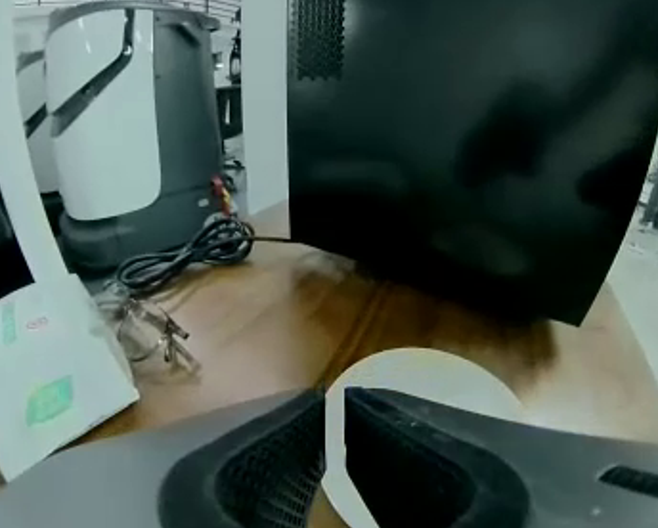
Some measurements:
Work out how far the point at (481, 71) is from the camera's viewpoint. 0.204m, roughly.
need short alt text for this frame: Gripper facing a large black box on a table
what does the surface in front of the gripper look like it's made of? brown wood
How far is pixel (190, 274) from pixel (364, 374)? 0.257m or so.
Estimate how far from the lens pixel (364, 374) is. I'd say 0.221m.
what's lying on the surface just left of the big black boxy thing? a coiled black cable
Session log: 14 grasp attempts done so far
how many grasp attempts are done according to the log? 14 grasp attempts
Can you tell me whether pixel (316, 308) or pixel (429, 131) is closer to the camera? That would be pixel (429, 131).
